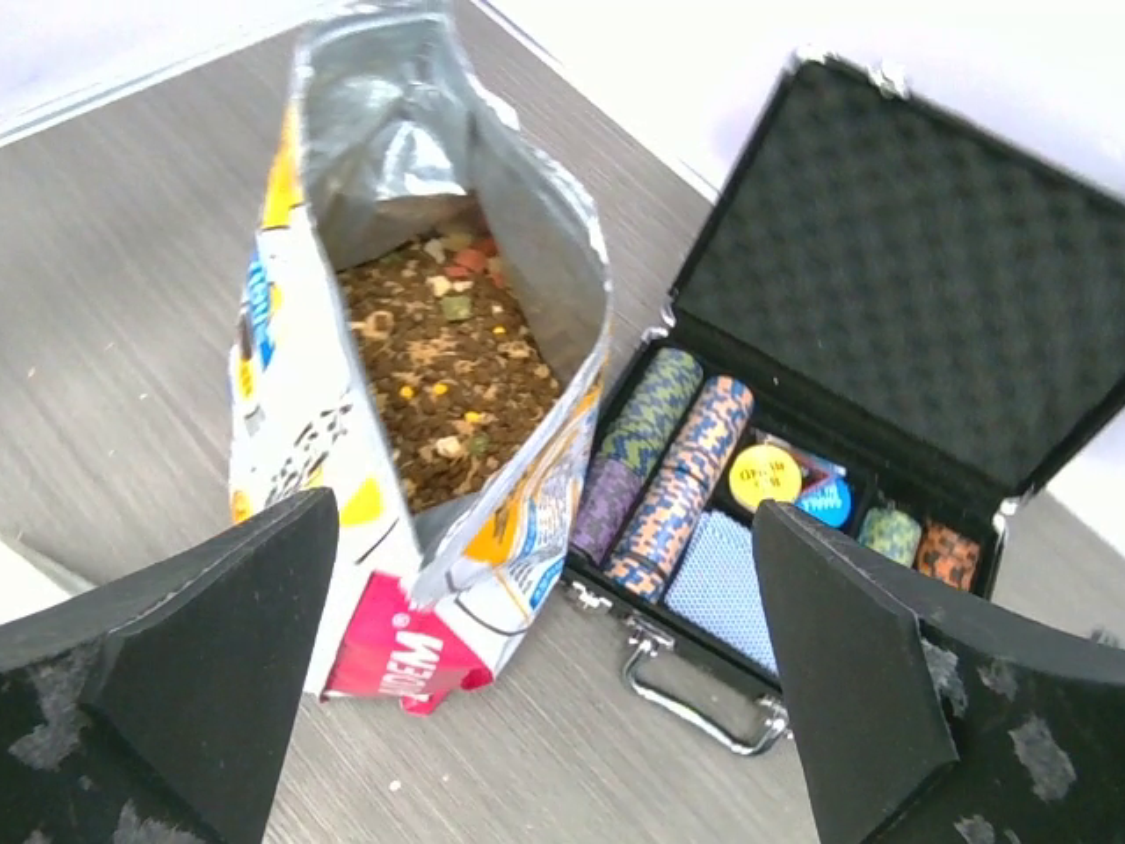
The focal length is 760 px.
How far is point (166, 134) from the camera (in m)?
0.641
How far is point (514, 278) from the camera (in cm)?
38.8
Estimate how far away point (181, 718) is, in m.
0.090
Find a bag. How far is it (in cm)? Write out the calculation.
Position in the image: (415, 361)
Edge pixels: (349, 693), (477, 81)
Span in the image = √((477 − 349)² + (693 − 81)²) = 625 px
Physical span ≈ 30.4 cm
Distance from the camera = focal length × physical span ÷ span in the image = 760 × 30.4 ÷ 625 = 37.0 cm
